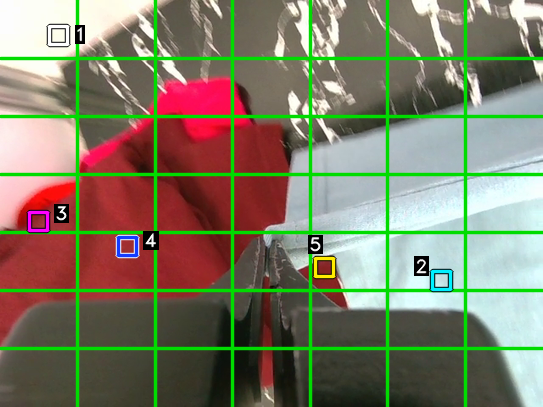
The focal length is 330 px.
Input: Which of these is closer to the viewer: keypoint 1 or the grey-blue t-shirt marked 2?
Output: The grey-blue t-shirt marked 2.
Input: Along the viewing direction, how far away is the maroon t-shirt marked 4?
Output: 23.9cm.
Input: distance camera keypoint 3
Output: 25.4cm.
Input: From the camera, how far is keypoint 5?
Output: 22.5cm.
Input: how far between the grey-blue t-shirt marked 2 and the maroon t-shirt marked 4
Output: 23.5cm.
